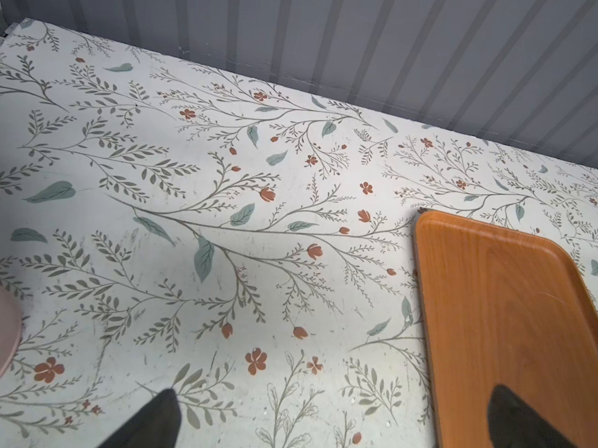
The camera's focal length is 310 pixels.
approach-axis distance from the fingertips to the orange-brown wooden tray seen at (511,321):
7.0 in
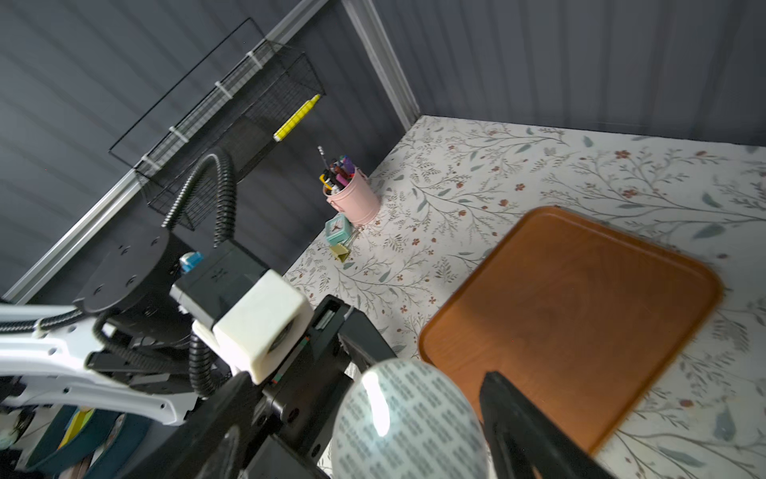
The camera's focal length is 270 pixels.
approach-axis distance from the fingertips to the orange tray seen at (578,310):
8.0 in
